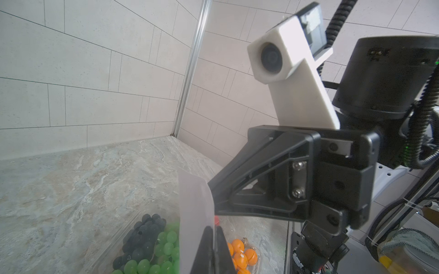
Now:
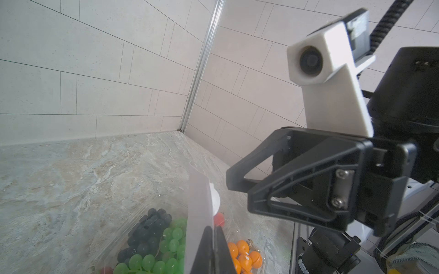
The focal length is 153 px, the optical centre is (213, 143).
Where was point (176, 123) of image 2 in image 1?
[169, 128]
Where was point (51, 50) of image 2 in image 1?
[37, 63]
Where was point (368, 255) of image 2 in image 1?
[360, 244]
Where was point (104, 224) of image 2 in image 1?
[98, 233]
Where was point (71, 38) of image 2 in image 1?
[57, 50]
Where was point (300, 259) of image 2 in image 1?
[295, 253]
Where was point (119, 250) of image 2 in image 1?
[114, 257]
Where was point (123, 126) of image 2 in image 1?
[115, 135]
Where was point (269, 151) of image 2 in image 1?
moved
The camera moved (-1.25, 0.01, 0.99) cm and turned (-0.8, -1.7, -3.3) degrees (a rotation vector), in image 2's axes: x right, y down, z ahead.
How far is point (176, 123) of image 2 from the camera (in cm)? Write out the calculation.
Same point in image 1: (169, 128)
Lens distortion: small
Corrected for the turn = (169, 128) rotated by (0.8, 1.7, 3.3) degrees = (175, 124)
Shift in x = 175 - 176 = -1 px, too small to triangulate
Depth ~ 87.1 cm
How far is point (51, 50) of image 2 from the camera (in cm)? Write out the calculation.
Same point in image 1: (37, 63)
Lens distortion: small, but non-square pixels can throw off triangulation
Depth ~ 39.5 cm
